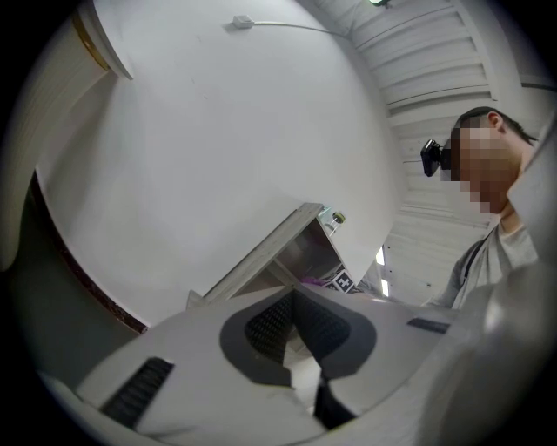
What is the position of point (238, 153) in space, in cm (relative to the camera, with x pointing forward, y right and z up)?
(43.7, -16.2, 24.7)

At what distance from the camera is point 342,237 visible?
0.79 meters

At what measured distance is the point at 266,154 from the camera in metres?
0.48

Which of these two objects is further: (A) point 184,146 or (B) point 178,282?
(B) point 178,282

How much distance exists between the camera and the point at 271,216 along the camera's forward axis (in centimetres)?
54.2

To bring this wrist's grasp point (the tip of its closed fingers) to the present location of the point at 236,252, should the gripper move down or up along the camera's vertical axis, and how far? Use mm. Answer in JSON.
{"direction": "down", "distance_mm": 71}

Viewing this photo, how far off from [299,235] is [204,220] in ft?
1.35

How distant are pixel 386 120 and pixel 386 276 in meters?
4.47

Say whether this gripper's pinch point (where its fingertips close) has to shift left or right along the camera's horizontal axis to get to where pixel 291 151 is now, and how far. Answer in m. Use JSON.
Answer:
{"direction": "right", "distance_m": 0.035}

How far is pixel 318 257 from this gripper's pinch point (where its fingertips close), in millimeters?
634

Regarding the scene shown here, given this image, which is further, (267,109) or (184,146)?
(267,109)

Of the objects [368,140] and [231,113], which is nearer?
[231,113]

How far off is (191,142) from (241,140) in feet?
0.59

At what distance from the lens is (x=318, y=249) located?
0.69 meters

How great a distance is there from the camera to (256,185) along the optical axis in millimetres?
490

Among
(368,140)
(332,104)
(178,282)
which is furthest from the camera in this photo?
(368,140)

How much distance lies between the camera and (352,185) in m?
0.76

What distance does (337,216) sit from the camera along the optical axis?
2.107 feet

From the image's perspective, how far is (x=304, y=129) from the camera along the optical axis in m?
0.54

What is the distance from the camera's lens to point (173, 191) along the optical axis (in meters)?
0.36

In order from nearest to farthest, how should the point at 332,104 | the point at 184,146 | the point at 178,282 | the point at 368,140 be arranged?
the point at 184,146, the point at 178,282, the point at 332,104, the point at 368,140

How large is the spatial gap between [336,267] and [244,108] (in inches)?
31.85

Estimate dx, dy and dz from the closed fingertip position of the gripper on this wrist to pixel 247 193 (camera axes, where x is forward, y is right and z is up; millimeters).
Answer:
(371, -138, 157)

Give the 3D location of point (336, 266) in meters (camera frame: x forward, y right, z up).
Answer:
(0.602, 0.268, -0.228)

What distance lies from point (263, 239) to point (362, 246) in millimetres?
827

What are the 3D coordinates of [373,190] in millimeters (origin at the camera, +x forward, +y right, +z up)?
(897, 722, 242)

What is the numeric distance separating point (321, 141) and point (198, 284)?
86.3 centimetres
